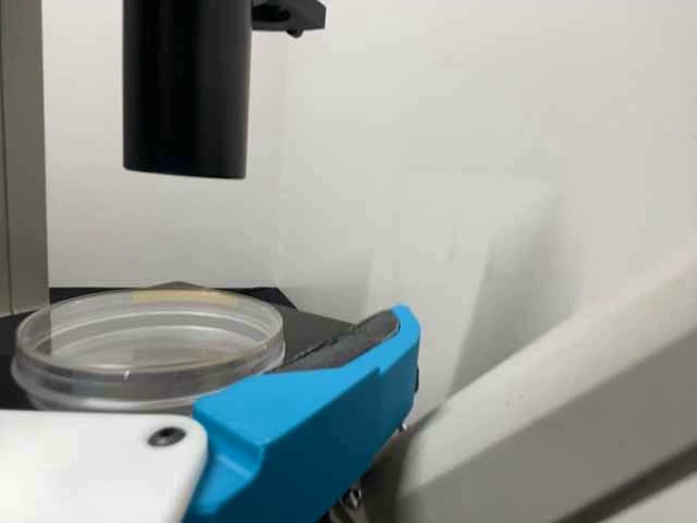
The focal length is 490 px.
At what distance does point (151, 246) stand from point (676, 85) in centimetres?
75.9

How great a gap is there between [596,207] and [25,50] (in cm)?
38.1

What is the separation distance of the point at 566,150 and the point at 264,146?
0.580 meters

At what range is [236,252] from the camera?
89.9cm

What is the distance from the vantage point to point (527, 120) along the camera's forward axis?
0.425 m

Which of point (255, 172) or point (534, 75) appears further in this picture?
point (255, 172)

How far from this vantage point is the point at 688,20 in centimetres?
31.6

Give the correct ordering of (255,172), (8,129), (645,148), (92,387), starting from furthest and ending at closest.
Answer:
(255,172), (645,148), (8,129), (92,387)

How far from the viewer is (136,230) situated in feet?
2.694

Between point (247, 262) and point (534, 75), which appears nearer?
point (534, 75)

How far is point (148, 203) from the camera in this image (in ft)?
2.679

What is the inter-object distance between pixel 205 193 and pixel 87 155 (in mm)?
184

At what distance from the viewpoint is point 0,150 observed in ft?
0.801

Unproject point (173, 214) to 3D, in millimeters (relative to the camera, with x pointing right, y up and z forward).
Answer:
(-297, 79, 837)

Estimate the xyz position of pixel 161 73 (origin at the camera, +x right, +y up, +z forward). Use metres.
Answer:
(-0.059, 0.060, 0.158)

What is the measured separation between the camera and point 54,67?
708mm

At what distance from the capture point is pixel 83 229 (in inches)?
31.02

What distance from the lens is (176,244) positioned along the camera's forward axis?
85.4 cm

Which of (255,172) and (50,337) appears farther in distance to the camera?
(255,172)

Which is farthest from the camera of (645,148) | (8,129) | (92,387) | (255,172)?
(255,172)

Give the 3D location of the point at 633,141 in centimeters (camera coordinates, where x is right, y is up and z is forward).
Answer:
(20.2, 8.5, 35.1)

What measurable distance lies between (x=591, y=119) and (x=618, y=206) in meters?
0.069

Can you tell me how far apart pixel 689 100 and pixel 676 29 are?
0.159ft
